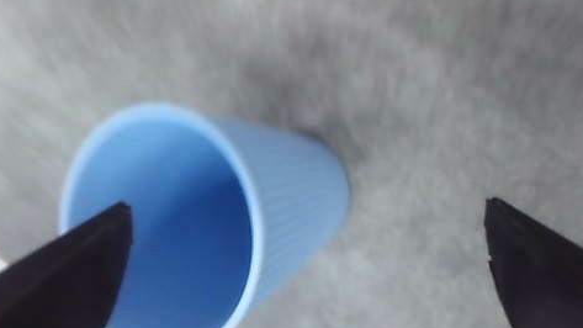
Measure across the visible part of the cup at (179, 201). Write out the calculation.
Physical size: about 8.2 cm
Opposite edges: (105, 121), (268, 296)
Size in the image = sqrt((268 - 105)^2 + (296 - 121)^2) = 239 px
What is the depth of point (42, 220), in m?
0.356
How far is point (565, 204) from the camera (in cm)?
22.9
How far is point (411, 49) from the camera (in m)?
0.261
